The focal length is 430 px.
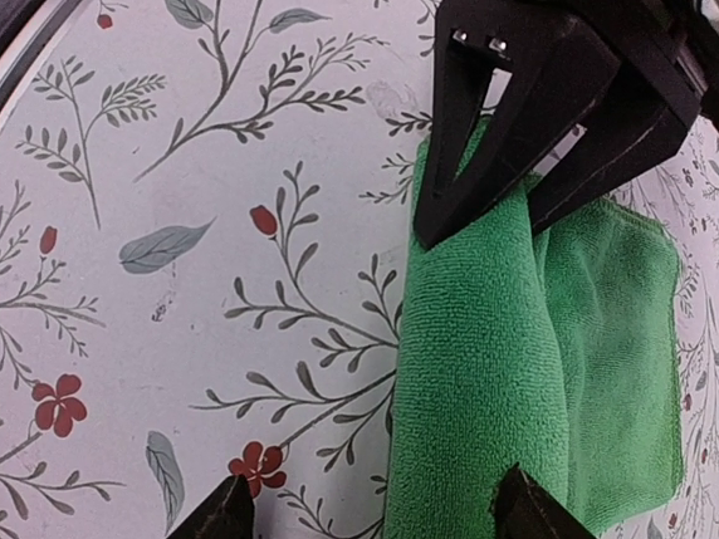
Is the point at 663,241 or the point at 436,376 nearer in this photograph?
the point at 436,376

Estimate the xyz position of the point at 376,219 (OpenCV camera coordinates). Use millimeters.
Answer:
(6, -18, 149)

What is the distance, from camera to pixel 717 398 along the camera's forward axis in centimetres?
22.5

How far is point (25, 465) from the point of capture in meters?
0.09

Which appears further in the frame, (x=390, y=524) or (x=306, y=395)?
(x=306, y=395)

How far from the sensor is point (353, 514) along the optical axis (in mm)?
124

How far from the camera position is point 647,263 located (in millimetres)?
177

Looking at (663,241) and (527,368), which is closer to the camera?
(527,368)

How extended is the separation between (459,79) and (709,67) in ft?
0.26

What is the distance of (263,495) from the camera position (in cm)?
11.6

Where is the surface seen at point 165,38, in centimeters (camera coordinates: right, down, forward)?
(-7.3, -8.6, 13.3)

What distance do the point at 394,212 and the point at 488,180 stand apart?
52mm

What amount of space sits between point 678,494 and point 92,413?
0.31m

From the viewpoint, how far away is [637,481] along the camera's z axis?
0.15 meters

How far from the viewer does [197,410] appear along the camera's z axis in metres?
0.12

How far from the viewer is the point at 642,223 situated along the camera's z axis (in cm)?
18.1

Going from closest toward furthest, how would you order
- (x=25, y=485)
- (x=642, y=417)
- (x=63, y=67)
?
(x=25, y=485)
(x=63, y=67)
(x=642, y=417)

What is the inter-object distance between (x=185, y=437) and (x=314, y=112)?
0.387 feet

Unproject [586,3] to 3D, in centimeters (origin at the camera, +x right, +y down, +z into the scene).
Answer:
(4.7, -5.6, 6.8)

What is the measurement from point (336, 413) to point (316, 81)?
0.394 feet

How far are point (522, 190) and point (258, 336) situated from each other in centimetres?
8.9

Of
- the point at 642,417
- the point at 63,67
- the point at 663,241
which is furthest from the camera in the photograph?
the point at 663,241

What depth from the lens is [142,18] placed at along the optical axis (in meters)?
0.13
